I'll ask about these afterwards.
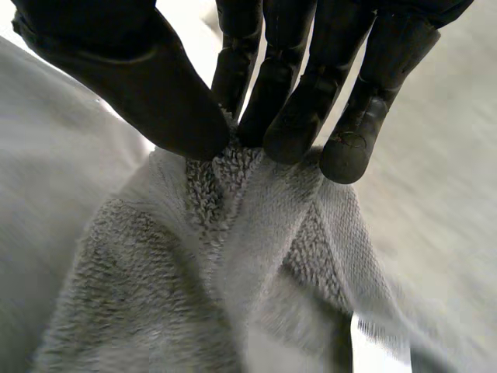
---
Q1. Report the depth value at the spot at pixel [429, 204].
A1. Approximately 21.8 in

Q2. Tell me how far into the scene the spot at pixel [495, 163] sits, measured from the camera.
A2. Approximately 19.8 in

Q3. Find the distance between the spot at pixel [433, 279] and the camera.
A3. Approximately 21.4 in

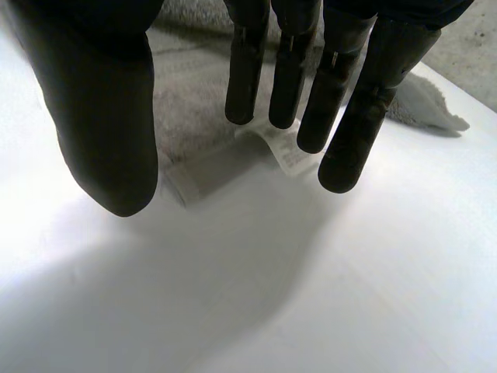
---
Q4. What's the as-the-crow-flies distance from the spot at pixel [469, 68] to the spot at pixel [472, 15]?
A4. Approximately 3.2 in

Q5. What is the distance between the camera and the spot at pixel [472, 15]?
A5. Approximately 19.6 in

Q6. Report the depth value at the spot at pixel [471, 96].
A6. Approximately 20.9 in

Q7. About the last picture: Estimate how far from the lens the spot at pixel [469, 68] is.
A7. Approximately 20.5 in

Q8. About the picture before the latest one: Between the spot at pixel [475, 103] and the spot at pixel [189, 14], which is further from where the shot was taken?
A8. The spot at pixel [189, 14]

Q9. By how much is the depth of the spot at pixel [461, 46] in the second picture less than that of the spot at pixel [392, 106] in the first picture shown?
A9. 3.2 in

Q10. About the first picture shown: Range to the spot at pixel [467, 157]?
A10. Approximately 20.7 in

